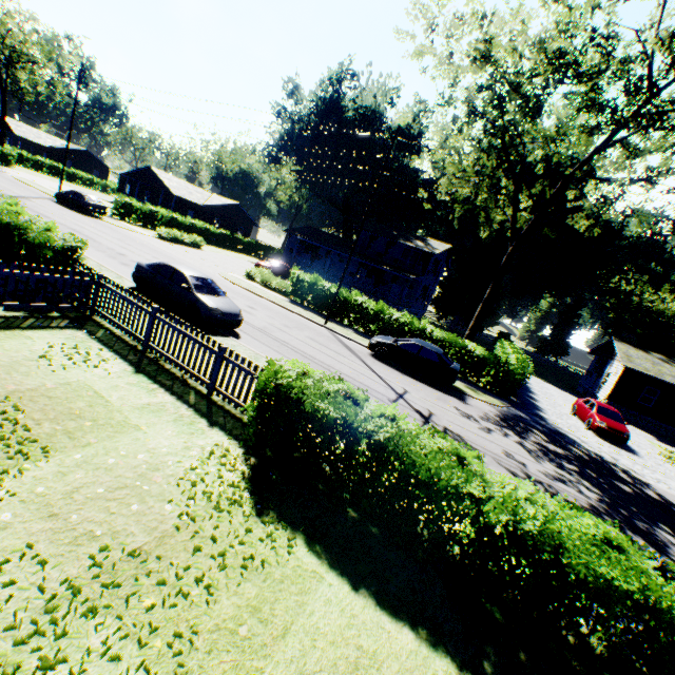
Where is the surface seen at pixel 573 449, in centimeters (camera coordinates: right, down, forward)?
(1045, 498, 1497)

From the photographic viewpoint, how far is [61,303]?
30.1 ft

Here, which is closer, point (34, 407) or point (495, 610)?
point (495, 610)

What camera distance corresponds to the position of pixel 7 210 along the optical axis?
10.9 meters

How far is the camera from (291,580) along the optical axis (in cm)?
440

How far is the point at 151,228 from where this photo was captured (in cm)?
3797

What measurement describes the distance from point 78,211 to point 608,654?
3931 centimetres

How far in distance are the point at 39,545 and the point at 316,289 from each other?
21830 millimetres

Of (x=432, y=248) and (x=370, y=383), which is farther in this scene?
(x=432, y=248)

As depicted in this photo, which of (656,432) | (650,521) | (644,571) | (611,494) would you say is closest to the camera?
(644,571)

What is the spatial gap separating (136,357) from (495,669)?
29.8 ft

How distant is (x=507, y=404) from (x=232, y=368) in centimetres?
1615

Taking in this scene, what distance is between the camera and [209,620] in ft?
11.9

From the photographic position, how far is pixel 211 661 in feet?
10.8

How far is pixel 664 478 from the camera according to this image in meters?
16.0

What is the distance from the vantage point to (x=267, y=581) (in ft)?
14.0

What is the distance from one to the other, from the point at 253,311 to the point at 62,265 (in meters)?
8.71

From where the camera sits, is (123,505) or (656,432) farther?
(656,432)

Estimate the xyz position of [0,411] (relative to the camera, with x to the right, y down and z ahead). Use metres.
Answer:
(-5.27, 1.16, 5.28)

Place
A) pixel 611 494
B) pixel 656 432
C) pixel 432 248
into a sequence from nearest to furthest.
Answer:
1. pixel 611 494
2. pixel 656 432
3. pixel 432 248

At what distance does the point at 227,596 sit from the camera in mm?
3930

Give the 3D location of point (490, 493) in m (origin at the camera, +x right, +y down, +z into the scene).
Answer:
(2.31, 2.34, 5.08)

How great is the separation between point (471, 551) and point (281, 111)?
72.0 m
